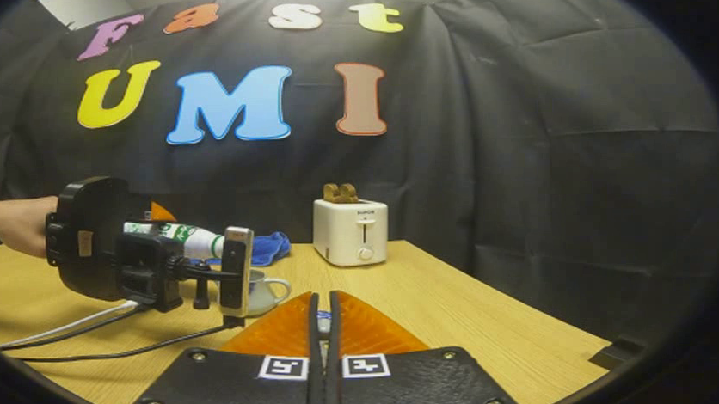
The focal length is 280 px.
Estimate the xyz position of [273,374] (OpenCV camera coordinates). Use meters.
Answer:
(-0.021, 0.057, 0.060)

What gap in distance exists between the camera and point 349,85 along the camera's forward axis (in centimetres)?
75.2

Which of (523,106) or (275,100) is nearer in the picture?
(523,106)

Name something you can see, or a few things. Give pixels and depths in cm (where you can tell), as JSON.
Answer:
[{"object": "wooden table", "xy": [459, 308], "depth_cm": 33.3}, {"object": "blue cloth", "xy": [268, 247], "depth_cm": 58.3}, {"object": "white toaster", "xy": [350, 230], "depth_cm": 53.1}, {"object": "teapot lid", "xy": [322, 321]}]

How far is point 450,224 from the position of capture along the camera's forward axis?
2.381ft

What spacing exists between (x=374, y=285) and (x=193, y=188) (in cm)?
57.3

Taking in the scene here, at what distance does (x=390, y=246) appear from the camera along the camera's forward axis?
2.390ft

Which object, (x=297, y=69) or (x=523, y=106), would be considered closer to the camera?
(x=523, y=106)

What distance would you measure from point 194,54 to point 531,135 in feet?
3.459

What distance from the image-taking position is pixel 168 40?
62.4 cm

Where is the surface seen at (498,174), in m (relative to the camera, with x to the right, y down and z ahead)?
(0.371, -0.076, 0.645)

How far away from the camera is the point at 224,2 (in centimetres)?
70.6

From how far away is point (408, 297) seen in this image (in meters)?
0.385

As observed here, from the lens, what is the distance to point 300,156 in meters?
0.722

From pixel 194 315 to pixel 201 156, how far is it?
1.788ft

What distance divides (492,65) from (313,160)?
0.656 meters

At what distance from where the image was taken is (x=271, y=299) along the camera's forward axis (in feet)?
1.066
